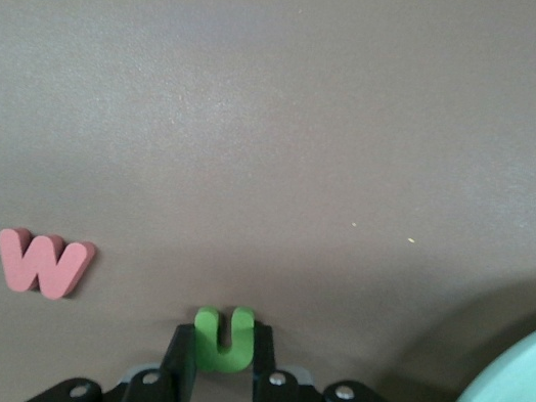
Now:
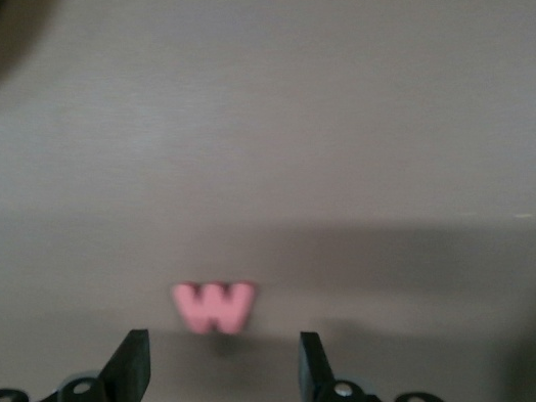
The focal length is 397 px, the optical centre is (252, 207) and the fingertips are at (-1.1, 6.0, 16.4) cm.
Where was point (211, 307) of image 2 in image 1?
[41, 264]
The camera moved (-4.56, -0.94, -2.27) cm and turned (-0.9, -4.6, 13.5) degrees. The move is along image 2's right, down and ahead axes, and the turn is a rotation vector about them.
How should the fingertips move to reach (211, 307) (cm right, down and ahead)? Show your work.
In image 1: (41, 264)
Lens distortion: small
Without the rotation = (41, 264) rotated by (0.9, 4.6, -13.5) degrees = (98, 298)
Parallax in x = 98 - 211 = -113 px
Pixels from centre = 98 - 252 = -154 px
Depth = (focal length · move right - pixels from centre · move ahead) / parallax = (397 · (-4.56) - (-154) · (-2.27)) / (-113) = (-1810.32 - 349.58) / (-113) = -2159.9 / (-113) = 19.1 cm
Right of the camera = (x - centre x) · depth / focal length = (211 - 252) · 19.1 / 397 = -2.0 cm
Down from the camera = (y - centre y) · depth / focal length = (307 - 207) · 19.1 / 397 = 4.8 cm
Offset = (right, down, depth) - fingertips = (-2.0, 4.8, 19.1) - (-1.1, 6.0, 16.4) = (-0.9, -1.2, 2.7) cm
Is that point where the fingertips would close? no
